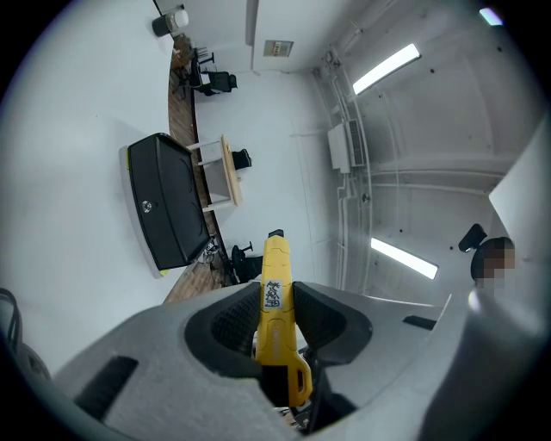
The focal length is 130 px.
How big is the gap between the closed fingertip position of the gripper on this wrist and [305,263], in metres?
3.386

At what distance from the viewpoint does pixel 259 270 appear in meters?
2.511

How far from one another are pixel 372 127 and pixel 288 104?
1.799m

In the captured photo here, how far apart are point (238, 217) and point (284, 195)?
1.088 meters

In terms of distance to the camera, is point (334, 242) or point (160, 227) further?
point (334, 242)

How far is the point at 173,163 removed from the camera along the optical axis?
0.690 ft

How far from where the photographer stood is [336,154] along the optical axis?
2.408 metres

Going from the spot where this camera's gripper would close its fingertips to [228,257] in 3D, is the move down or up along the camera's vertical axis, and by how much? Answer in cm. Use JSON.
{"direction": "down", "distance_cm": 84.1}

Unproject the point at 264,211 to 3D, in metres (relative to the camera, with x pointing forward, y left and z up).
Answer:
(2.749, 0.234, 0.138)

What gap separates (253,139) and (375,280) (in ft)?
15.057

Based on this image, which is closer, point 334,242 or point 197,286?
point 197,286

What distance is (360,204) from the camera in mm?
2498

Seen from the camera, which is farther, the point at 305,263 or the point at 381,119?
the point at 305,263

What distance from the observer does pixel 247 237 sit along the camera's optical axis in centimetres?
278.4

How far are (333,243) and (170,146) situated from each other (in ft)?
11.874

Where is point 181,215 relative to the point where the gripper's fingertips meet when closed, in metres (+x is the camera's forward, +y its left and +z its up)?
(0.108, 0.189, 0.057)

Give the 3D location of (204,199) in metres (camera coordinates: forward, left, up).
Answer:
(2.315, 1.373, 0.357)

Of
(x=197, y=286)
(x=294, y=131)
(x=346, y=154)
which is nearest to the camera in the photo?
(x=197, y=286)

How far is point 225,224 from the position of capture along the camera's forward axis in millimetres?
2640

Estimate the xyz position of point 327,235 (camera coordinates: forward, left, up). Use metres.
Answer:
(3.177, -1.324, -0.452)

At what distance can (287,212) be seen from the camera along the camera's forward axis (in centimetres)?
285.6

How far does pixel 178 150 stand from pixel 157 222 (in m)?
0.166

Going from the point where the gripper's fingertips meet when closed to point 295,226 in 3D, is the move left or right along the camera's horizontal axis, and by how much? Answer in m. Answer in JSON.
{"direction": "right", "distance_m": 0.451}

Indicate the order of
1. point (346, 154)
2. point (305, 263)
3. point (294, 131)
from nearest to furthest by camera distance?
point (346, 154)
point (294, 131)
point (305, 263)

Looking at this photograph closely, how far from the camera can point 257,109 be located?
2.246m

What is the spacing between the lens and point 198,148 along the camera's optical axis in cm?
220.0

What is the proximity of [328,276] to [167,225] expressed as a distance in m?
4.070
